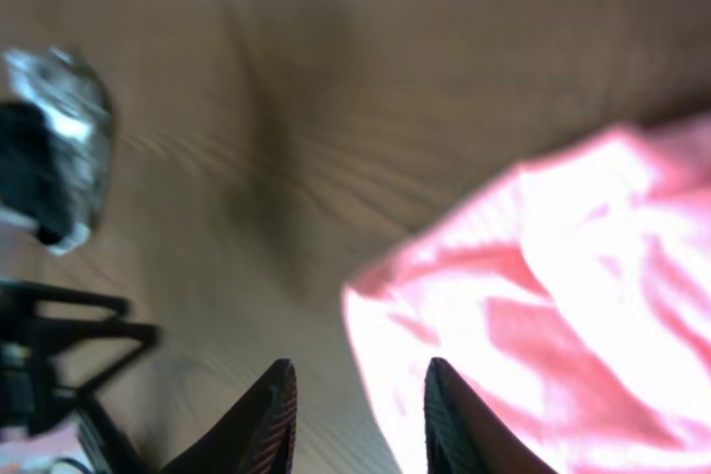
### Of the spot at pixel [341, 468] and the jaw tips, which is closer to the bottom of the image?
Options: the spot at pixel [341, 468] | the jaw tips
the spot at pixel [341, 468]

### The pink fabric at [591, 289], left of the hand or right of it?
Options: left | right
right

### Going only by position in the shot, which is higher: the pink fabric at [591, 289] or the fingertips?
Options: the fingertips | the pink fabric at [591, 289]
the pink fabric at [591, 289]

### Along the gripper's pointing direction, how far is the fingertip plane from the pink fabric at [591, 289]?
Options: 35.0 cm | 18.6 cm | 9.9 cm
9.9 cm

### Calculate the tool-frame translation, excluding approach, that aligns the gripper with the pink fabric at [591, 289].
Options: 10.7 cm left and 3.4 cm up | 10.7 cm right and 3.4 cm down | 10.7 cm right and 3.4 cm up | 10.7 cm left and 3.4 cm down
10.7 cm right and 3.4 cm down

